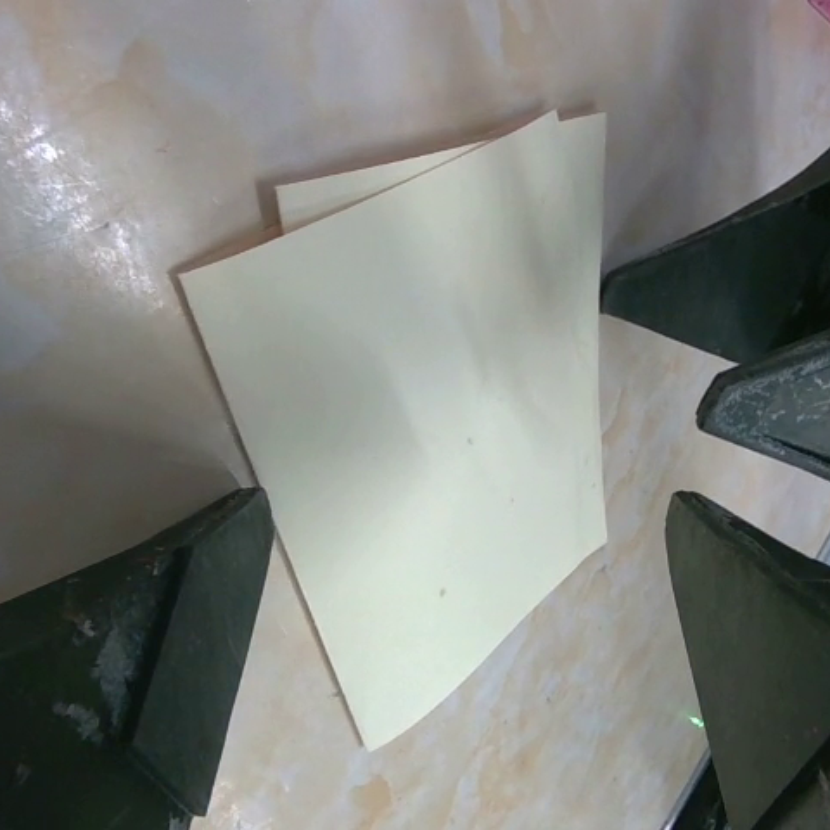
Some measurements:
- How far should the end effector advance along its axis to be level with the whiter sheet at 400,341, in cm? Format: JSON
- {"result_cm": 4.1}
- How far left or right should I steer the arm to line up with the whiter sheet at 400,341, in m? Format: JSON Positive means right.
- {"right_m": -0.014}
